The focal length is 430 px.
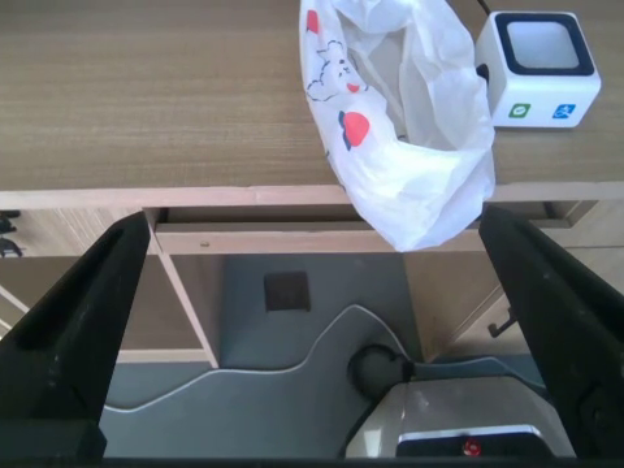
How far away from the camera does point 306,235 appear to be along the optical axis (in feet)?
1.695

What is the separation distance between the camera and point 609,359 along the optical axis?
8.4cm

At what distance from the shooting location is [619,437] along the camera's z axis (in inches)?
3.26

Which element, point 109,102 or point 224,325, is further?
point 224,325

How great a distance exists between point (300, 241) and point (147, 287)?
59.1 cm

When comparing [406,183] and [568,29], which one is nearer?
[406,183]

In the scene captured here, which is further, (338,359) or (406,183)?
(338,359)

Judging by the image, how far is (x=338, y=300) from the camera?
1115 mm

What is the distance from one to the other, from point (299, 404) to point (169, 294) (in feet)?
1.286

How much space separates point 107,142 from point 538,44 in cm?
45.7

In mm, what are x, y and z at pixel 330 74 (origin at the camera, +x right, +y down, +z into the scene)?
(15, -131, 360)

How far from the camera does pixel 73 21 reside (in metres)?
0.546

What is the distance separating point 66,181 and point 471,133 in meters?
0.380

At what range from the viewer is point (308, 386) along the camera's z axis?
99.1cm

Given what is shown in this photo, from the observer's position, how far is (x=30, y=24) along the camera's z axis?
538 millimetres

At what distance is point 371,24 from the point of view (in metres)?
0.548

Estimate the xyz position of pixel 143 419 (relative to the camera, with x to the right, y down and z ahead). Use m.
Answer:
(-0.379, 0.419, 0.924)
